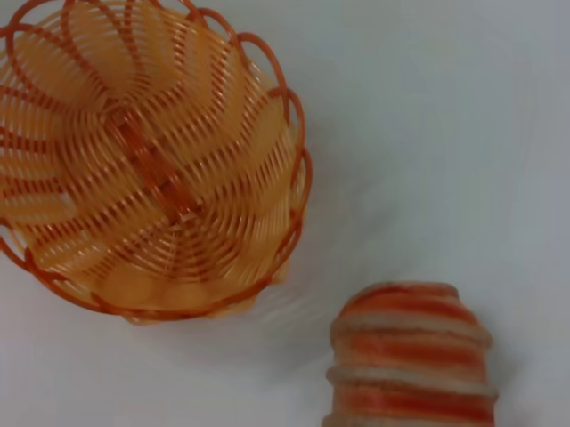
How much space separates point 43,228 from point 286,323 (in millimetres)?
110

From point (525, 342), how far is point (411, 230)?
0.07 metres

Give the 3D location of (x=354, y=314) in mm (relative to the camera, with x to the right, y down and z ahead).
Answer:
(25, 38, 206)

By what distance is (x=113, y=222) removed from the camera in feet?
0.79

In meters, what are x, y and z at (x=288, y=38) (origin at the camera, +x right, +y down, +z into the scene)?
(-0.001, -0.099, 0.304)

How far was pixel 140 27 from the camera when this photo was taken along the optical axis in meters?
0.27

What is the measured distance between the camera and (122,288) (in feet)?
0.70

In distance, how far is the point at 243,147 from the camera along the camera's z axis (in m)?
0.25

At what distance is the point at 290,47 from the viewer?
0.30 m

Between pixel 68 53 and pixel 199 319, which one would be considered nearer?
pixel 199 319

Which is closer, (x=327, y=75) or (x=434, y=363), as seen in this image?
(x=434, y=363)

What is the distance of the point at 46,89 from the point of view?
26.6cm

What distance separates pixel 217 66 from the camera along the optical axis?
255 millimetres

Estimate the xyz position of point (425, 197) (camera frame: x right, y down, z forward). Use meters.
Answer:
(0.064, -0.009, 0.258)

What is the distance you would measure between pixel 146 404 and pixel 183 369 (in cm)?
2.0

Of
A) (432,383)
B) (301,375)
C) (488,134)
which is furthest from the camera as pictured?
(488,134)

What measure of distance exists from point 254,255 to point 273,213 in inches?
0.77

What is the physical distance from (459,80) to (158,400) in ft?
0.70

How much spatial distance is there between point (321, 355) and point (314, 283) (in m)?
0.03

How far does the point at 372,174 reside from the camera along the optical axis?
0.26 meters

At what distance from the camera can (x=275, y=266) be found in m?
0.20

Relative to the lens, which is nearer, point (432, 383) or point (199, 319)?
point (432, 383)

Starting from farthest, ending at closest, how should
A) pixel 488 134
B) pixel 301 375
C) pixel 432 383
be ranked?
pixel 488 134
pixel 301 375
pixel 432 383
